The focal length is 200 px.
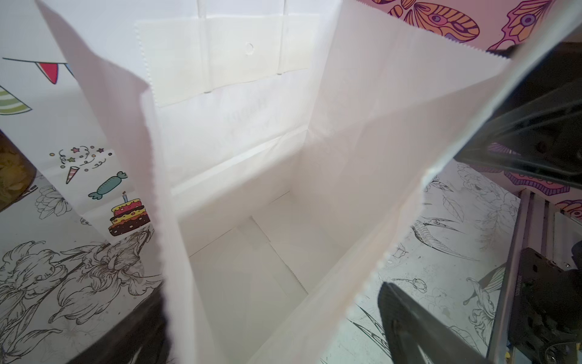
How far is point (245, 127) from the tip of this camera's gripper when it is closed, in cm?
14.2

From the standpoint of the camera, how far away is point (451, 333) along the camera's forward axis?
0.067 m

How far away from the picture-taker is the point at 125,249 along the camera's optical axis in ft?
0.900

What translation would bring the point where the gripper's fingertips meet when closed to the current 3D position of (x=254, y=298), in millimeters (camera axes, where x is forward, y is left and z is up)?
(167, 35, -94)

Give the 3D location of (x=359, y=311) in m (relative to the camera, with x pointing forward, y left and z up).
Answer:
(0.274, -0.104, -0.167)

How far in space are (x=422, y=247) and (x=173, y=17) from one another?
1.389ft

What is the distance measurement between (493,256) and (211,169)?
49.5cm

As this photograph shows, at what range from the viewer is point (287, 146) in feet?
0.876

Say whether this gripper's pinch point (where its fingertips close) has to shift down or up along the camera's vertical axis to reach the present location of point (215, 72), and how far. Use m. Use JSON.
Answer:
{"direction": "up", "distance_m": 0.120}

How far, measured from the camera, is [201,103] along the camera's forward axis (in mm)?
150

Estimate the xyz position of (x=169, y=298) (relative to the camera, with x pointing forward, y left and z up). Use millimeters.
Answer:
(85, 47, -47)

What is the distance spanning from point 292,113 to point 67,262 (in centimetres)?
32.5

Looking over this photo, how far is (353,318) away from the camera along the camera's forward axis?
0.267 m

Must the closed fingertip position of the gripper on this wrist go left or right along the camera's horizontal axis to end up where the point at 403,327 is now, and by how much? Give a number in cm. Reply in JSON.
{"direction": "right", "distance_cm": 5.0}

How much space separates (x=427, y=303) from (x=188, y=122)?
37.5cm

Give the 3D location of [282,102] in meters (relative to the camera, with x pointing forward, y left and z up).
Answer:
(0.208, -0.001, 0.072)

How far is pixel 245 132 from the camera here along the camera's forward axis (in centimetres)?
19.8

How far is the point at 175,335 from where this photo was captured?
0.291ft

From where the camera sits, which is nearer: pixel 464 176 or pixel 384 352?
pixel 384 352

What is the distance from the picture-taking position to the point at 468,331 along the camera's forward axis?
28.1 cm

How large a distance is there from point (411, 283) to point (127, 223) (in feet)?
1.346

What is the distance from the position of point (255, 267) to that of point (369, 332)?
0.166m

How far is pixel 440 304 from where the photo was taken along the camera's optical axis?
295 millimetres

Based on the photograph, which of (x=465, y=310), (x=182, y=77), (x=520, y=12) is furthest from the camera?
(x=520, y=12)

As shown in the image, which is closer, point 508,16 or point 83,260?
point 83,260

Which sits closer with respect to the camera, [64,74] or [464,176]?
[64,74]

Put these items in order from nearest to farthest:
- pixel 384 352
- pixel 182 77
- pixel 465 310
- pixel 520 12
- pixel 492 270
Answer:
1. pixel 182 77
2. pixel 384 352
3. pixel 465 310
4. pixel 492 270
5. pixel 520 12
